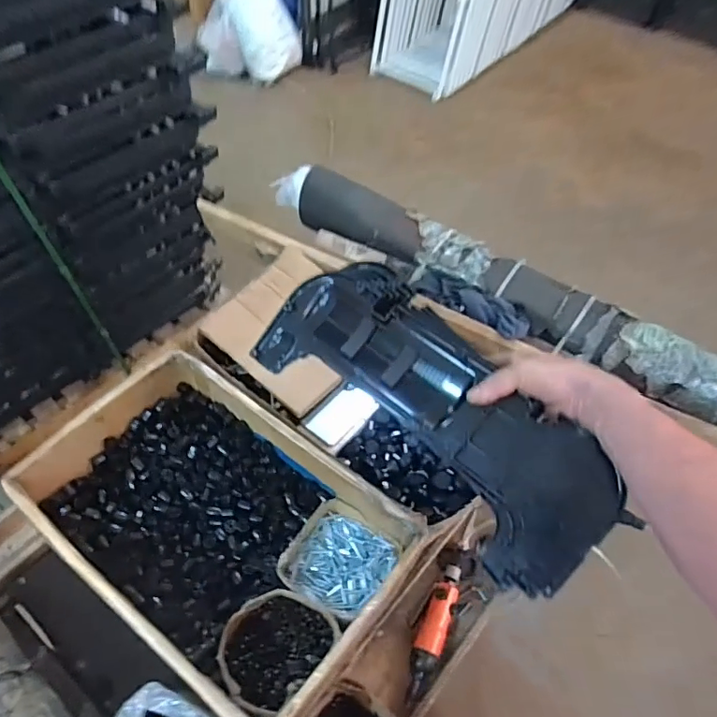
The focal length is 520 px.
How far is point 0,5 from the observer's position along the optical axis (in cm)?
102.0

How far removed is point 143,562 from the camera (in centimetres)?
75.6

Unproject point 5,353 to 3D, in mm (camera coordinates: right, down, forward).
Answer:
(-1114, -13, 1554)

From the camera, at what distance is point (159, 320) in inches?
72.27

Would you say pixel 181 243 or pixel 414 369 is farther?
pixel 181 243

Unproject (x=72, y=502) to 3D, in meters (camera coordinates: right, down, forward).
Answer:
(-0.457, 0.230, 0.769)

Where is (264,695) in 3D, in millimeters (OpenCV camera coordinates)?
(-129, 465, 655)

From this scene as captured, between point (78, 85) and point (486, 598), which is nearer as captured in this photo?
point (486, 598)

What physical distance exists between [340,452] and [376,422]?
88mm

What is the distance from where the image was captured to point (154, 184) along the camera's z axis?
1632 mm

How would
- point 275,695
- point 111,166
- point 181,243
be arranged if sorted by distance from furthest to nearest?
point 181,243 → point 111,166 → point 275,695

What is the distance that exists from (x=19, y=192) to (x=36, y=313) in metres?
0.470

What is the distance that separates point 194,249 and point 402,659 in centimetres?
147.3

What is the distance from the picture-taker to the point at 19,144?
1.127 metres

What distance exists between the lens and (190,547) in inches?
31.10

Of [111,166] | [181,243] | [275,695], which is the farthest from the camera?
[181,243]

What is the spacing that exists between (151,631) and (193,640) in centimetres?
15.1

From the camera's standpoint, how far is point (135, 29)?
52.58 inches

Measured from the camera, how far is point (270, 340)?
735 mm

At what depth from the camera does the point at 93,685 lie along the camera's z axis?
2.560 feet

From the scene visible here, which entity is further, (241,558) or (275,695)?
(241,558)

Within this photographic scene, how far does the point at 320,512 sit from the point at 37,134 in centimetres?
104.9

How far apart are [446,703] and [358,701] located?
84.9 centimetres
